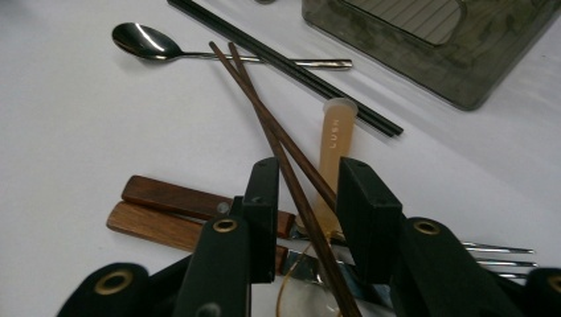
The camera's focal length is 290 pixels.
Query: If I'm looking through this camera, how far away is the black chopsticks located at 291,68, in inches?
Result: 8.3
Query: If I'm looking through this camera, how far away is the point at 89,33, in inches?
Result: 10.1
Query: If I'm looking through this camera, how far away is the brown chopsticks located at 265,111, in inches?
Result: 7.3
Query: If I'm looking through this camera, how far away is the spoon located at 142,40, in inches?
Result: 8.7
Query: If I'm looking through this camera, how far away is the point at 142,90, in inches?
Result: 8.4
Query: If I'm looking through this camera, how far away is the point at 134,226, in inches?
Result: 5.8
